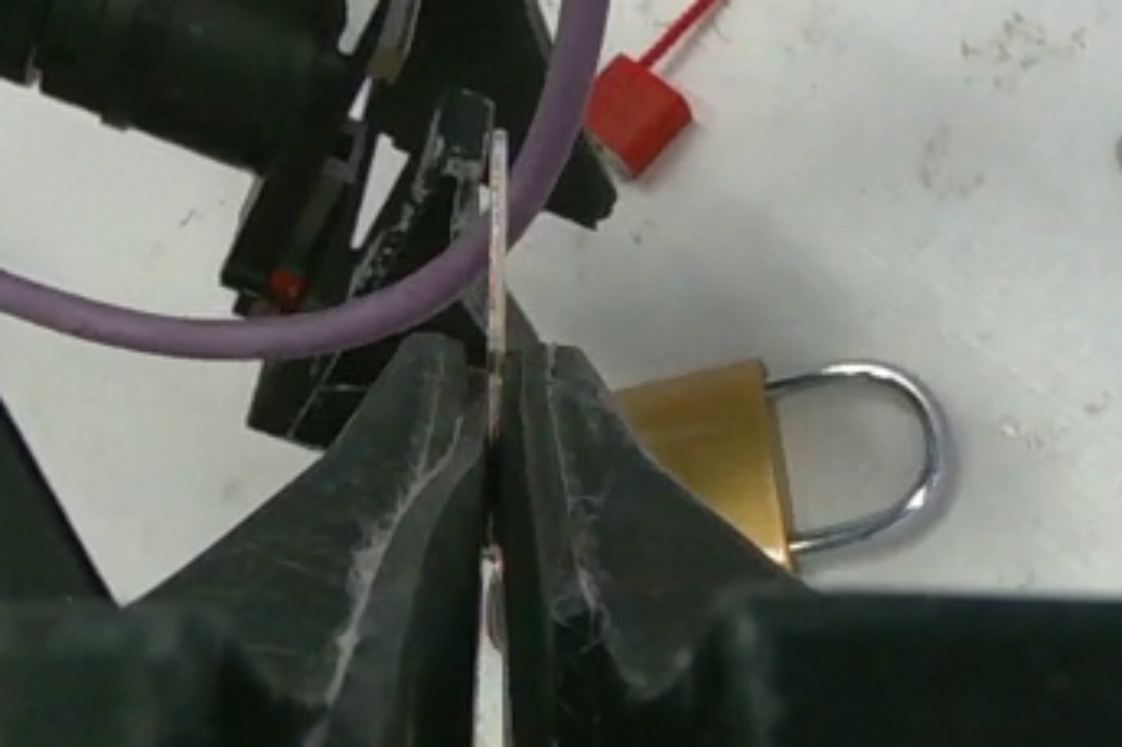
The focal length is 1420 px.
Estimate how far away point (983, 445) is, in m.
0.399
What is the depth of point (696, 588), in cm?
8.3
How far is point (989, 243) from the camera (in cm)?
42.5
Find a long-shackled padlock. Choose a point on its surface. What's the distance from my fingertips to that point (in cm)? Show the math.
Where the fingertips would meet: pixel (489, 377), depth ≈ 14.9 cm
Long-shackled padlock: pixel (696, 415), depth ≈ 42.4 cm
Ahead = object depth - fingertip depth = 42.4 - 14.9 = 27.5 cm
Right of the fingertips ≈ 5.6 cm
Down from the fingertips ≈ 4.5 cm
Straight-line distance = √(ahead² + right² + down²) = √(27.5² + 5.6² + 4.5²) = 28.4 cm
